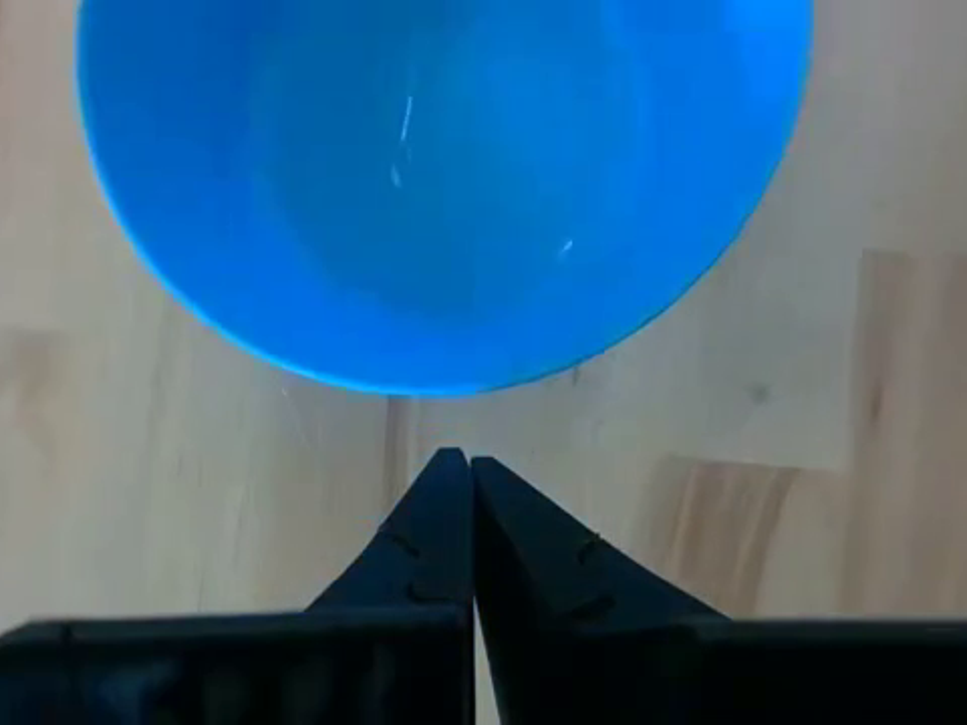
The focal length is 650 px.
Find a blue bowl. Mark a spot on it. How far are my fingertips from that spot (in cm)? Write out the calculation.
Where the fingertips would meet: at (477, 483), depth ≈ 11.0 cm
Blue bowl: at (432, 184), depth ≈ 14.9 cm
Ahead = object depth − fingertip depth = 14.9 − 11.0 = 3.9 cm
Right of the fingertips ≈ -0.7 cm
Down from the fingertips ≈ -6.1 cm
Total distance = √(ahead² + right² + down²) = √(3.9² + (-0.7)² + (-6.1)²) = 7.3 cm
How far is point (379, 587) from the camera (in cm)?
6.3
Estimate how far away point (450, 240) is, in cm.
14.8
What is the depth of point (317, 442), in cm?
15.3
